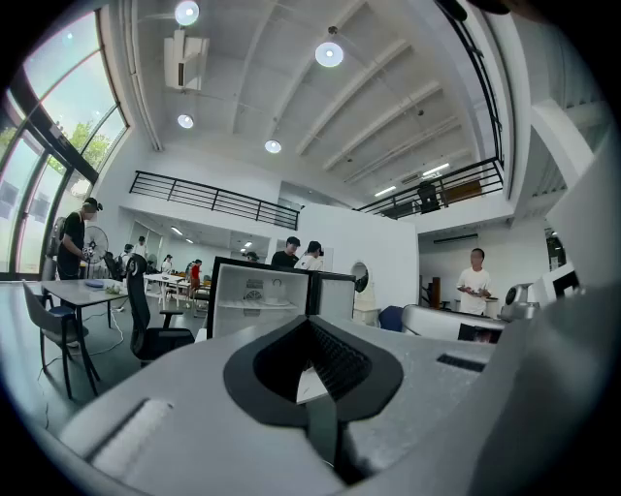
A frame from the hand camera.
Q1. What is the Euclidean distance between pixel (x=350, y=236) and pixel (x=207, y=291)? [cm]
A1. 388.9 centimeters.

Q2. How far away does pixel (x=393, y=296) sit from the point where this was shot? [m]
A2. 2.010 meters.

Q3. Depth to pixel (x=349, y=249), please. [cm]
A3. 297.4 centimeters.

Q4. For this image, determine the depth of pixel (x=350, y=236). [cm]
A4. 302.0 centimeters.

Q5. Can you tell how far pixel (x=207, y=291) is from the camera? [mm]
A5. 3352 millimeters.

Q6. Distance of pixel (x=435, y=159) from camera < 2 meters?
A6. Nope.

